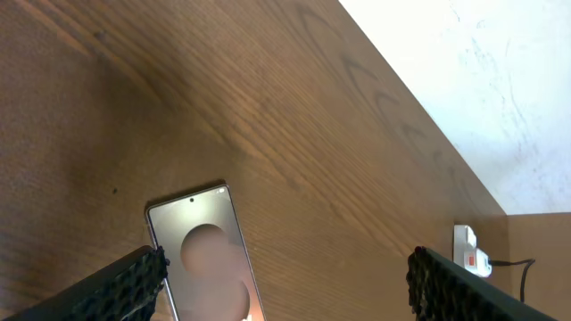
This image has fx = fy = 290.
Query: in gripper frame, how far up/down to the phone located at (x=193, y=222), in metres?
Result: Shift 0.087 m down.
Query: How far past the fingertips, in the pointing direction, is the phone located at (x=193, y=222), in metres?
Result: 0.133 m ahead.
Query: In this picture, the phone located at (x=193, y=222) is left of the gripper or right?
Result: The answer is left.
